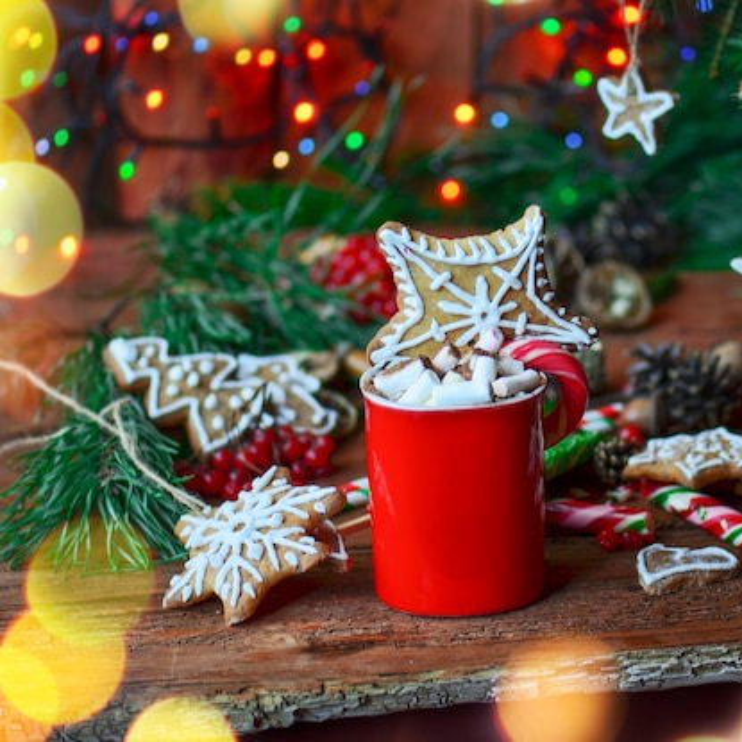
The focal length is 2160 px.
Operator: How wide is the red ceramic mug where the fingers would close on it in mm?
Robot: Around 77 millimeters.
Operator: Looking at this picture, how long is the red ceramic mug in mm?
Robot: Around 111 millimeters.
Operator: what is distance between the star-shaped cookie ornament at (471, 292) and the candy cane at (708, 515)
In mm, please.
Robot: Around 155 millimeters.
